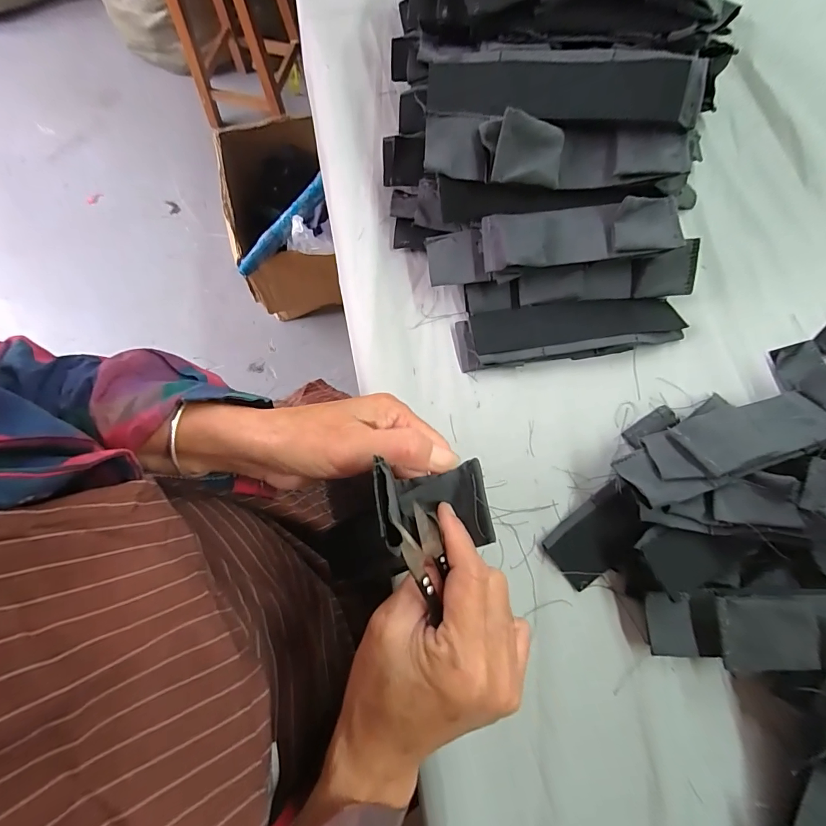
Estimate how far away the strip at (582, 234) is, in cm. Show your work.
Edges: (482, 247), (679, 219)
Actual span ≈ 15.9 cm
Apparent span = √((679 − 482)² + (247 − 219)²) = 199 px
Focal length ≈ 410 px
Distance from the camera = focal length × actual span ÷ apparent span = 410 × 15.9 ÷ 199 = 32.8 cm
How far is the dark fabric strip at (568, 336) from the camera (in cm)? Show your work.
Edges: (455, 348), (683, 319)
Actual span ≈ 20.0 cm
Apparent span = √((683 − 455)² + (348 − 319)²) = 230 px
Distance from the camera = focal length × actual span ÷ apparent span = 410 × 20.0 ÷ 230 = 35.7 cm
